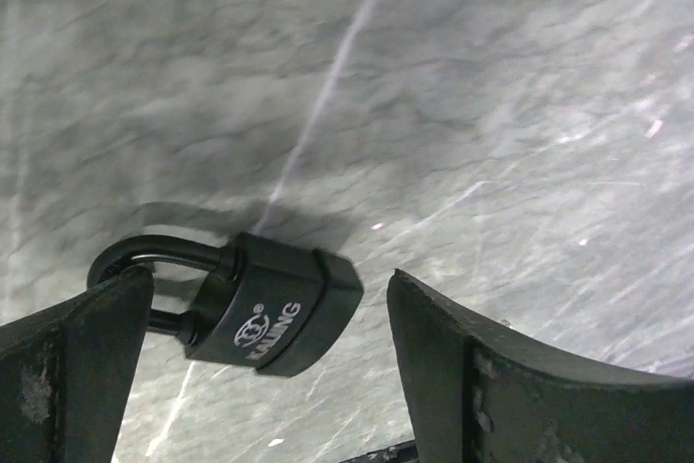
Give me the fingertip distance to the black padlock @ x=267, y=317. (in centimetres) 1.4 cm
